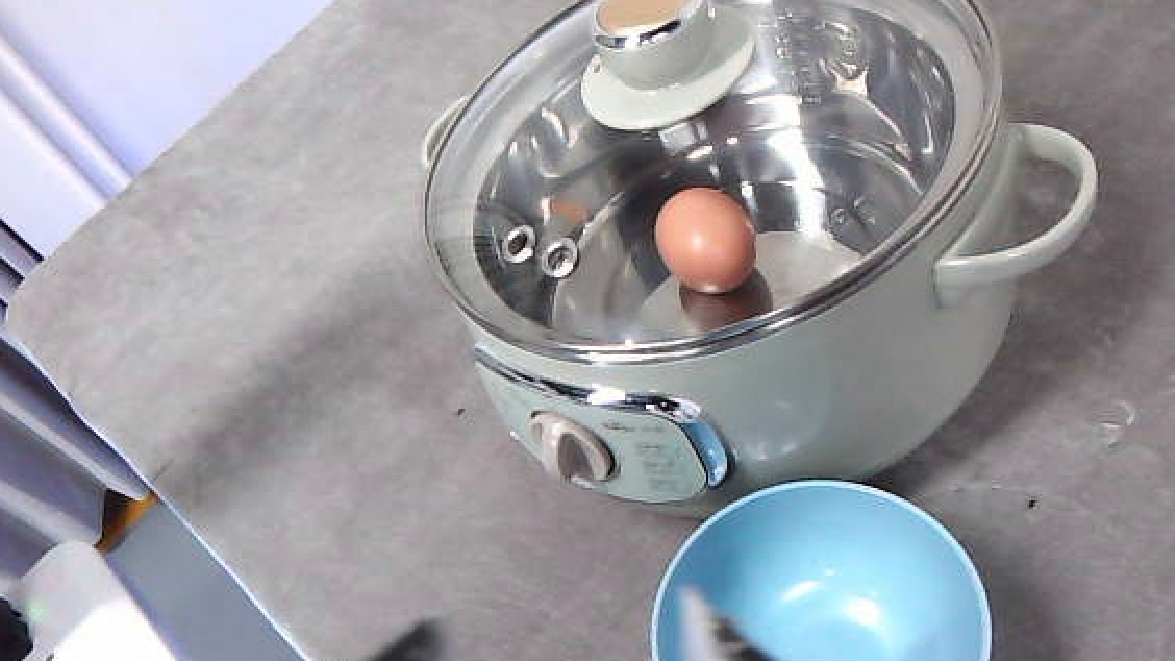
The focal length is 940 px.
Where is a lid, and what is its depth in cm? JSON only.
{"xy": [823, 92], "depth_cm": 43.4}
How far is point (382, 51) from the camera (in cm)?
79.0
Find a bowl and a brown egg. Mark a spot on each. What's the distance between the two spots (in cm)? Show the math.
Bowl: pixel (834, 574), depth ≈ 38.7 cm
Brown egg: pixel (705, 228), depth ≈ 42.4 cm
Gap in the image plane ≈ 15.9 cm
Depth gap = 42.4 − 38.7 = 3.7 cm
Total distance = √(gap in the image plane² + depth gap²) = √(15.9² + 3.7²) = 16.3 cm
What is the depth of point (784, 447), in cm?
36.5
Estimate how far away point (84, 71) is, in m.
1.20
